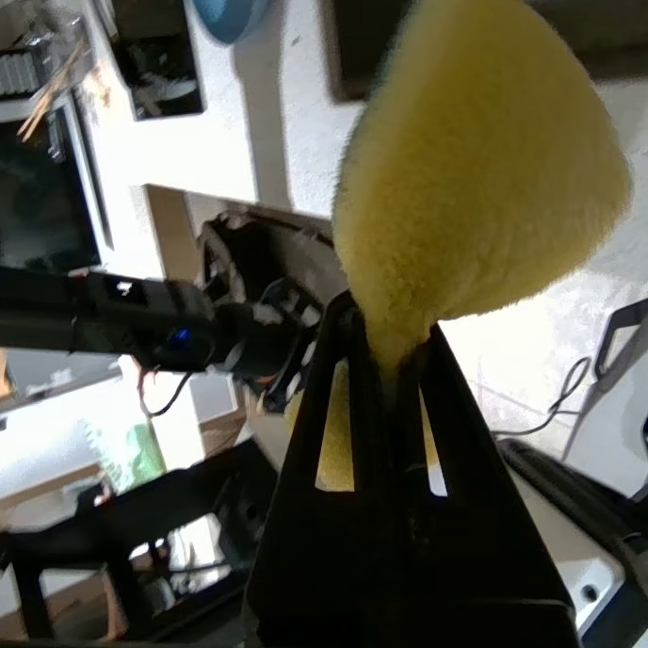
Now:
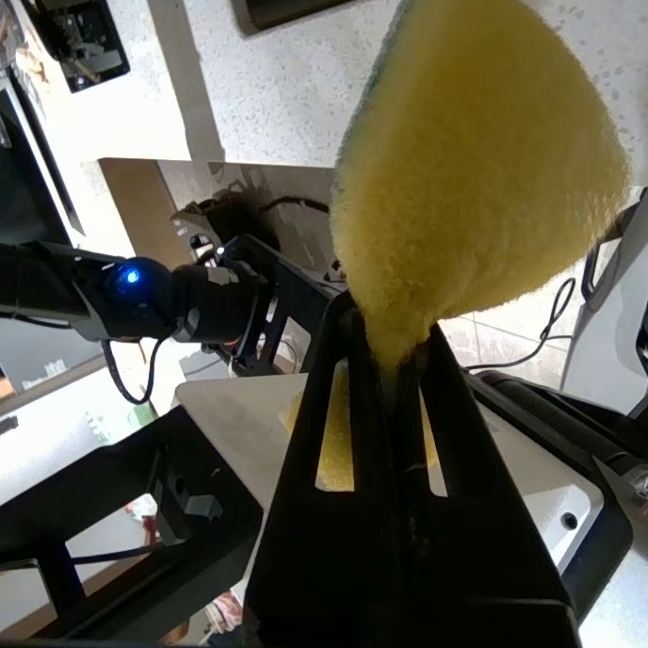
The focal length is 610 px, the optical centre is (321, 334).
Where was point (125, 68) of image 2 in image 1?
[200, 108]
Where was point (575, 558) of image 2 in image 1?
[592, 628]
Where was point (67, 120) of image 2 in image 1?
[124, 144]
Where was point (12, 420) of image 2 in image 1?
[2, 422]
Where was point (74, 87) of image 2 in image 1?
[138, 115]
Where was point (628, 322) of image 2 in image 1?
[637, 407]
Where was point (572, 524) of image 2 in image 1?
[592, 596]
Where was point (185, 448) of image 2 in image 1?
[253, 477]
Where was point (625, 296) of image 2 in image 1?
[637, 381]
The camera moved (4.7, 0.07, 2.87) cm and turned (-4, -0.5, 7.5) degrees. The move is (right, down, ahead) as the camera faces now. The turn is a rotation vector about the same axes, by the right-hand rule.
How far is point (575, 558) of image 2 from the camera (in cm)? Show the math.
Same point in image 1: (592, 628)
Lens distortion: small
Without the rotation = (592, 628) rotated by (4, 0.5, -7.5) degrees = (623, 542)
Shift in x = 623 − 575 = 48 px
Pixels from centre = 623 − 321 = 302 px
Depth = (focal length × move right − pixels from centre × move ahead) ÷ shift = (610 × 4.7 − 302 × 2.87) ÷ 48 = (2867 − 866.74) ÷ 48 = 2000.26 ÷ 48 = 41.7 cm
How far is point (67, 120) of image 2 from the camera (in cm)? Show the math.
Same point in image 1: (124, 144)
Lens distortion: small
Without the rotation = (124, 144) rotated by (4, 0.5, -7.5) degrees = (99, 125)
Shift in x = 99 − 67 = 32 px
Pixels from centre = 99 − 321 = -222 px
Depth = (focal length × move right − pixels from centre × move ahead) ÷ shift = (610 × 4.7 − (-222) × 2.87) ÷ 32 = (2867 − (-637.14)) ÷ 32 = 3504.14 ÷ 32 = 109.5 cm
